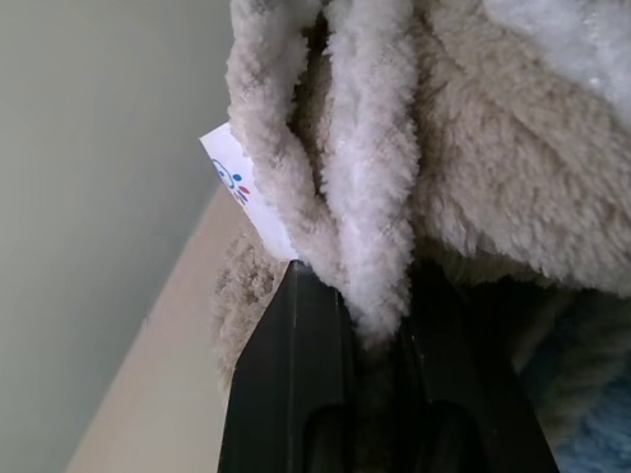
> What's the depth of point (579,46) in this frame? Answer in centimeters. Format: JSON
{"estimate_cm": 6.5}
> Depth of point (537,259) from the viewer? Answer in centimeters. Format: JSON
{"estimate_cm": 6.7}
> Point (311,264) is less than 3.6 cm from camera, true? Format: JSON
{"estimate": false}
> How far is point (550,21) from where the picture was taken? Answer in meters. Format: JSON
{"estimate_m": 0.067}
